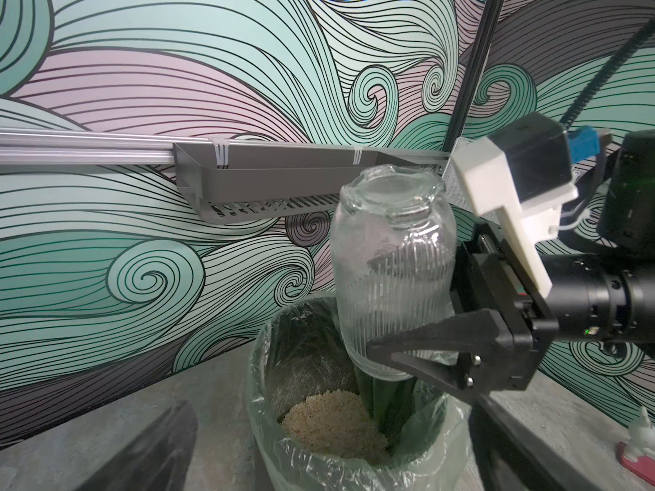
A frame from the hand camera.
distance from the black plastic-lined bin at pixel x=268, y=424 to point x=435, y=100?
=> about 29 in
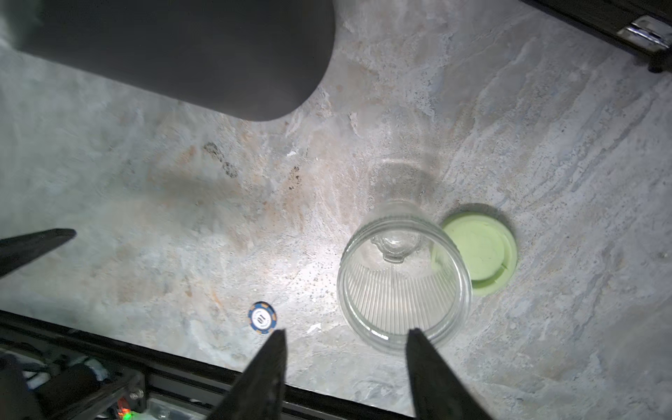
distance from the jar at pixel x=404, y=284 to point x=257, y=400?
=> about 8 in
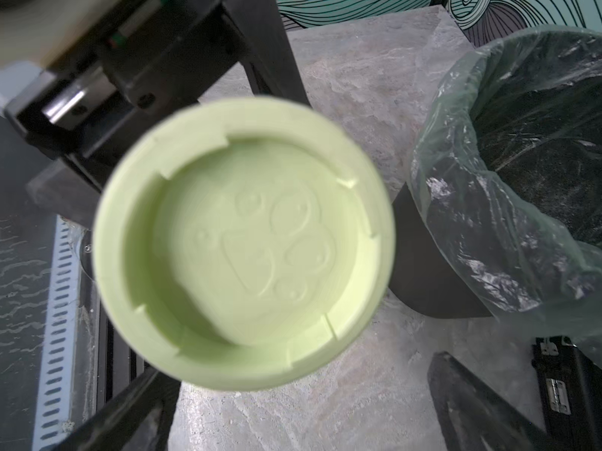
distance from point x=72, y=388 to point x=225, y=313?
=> about 16 in
